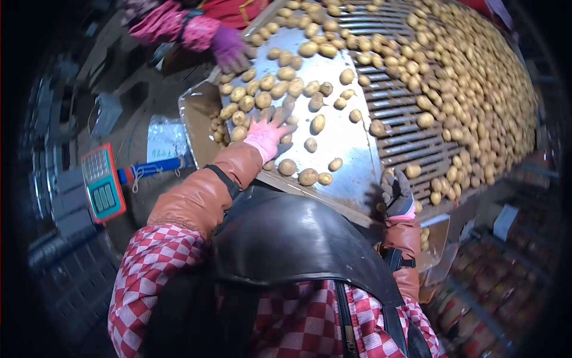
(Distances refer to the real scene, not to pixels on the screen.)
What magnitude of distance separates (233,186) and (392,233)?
0.39 m

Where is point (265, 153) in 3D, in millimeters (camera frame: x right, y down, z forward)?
(-79, -64, 443)

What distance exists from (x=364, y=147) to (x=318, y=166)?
0.529ft

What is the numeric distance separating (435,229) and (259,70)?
0.96 metres

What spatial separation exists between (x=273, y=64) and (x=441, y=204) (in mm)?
783

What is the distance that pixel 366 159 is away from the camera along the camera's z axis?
0.55 m

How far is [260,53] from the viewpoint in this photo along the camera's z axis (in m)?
0.49

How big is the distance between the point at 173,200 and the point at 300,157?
38.6cm

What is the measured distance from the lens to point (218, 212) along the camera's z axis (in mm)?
328

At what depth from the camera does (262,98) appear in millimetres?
480

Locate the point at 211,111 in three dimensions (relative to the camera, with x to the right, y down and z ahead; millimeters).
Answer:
(-437, -342, 802)

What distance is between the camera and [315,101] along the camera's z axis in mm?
485

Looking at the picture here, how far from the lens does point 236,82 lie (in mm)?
500

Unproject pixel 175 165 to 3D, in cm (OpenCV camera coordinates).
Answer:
(-66.9, -7.3, 83.9)

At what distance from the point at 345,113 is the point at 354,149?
0.11 metres

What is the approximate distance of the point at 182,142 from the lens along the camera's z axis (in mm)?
1043

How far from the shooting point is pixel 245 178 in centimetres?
39.1

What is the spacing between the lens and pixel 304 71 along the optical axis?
0.50m
